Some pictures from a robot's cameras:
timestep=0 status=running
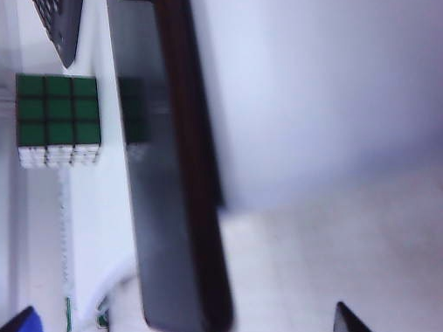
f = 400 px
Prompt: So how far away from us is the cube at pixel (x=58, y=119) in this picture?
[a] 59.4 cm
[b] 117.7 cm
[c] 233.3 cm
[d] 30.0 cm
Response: d

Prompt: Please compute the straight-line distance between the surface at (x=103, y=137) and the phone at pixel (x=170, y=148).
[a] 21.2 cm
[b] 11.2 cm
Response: a

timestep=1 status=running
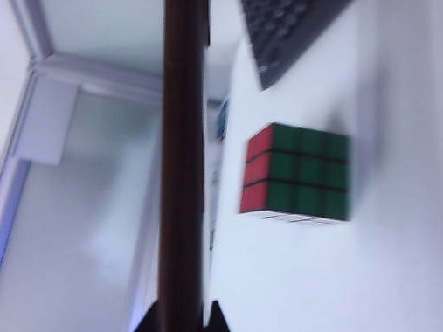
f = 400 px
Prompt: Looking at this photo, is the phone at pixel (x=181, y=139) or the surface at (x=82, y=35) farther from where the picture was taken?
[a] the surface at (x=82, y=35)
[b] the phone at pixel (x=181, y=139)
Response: a

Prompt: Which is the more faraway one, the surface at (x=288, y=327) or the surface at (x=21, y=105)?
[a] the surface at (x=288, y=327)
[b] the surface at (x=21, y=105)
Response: b

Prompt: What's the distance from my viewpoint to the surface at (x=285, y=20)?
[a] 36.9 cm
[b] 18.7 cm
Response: a

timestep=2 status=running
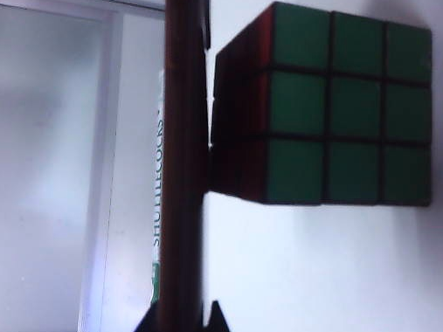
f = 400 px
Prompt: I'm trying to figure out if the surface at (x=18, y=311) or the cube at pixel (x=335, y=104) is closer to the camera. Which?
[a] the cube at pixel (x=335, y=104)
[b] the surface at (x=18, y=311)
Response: a

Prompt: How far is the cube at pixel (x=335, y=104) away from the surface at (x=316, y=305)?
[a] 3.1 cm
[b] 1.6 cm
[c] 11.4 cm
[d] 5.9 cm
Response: c

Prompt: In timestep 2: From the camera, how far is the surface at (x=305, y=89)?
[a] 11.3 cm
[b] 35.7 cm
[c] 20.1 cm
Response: a

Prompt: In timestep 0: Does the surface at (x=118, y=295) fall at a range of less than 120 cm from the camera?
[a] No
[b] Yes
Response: b

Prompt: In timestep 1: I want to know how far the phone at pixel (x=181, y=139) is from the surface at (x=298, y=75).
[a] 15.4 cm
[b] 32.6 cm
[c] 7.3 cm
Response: b

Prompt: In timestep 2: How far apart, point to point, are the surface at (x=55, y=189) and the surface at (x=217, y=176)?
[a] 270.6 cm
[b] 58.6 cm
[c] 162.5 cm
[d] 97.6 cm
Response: b

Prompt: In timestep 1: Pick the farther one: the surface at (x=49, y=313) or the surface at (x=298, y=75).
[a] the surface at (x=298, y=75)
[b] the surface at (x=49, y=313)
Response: b

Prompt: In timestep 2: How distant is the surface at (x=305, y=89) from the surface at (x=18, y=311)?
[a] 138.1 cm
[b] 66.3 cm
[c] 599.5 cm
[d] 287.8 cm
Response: b

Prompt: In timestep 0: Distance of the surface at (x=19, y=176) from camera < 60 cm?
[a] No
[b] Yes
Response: a

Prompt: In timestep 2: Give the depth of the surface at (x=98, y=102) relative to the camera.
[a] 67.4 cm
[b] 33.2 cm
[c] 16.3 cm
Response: a

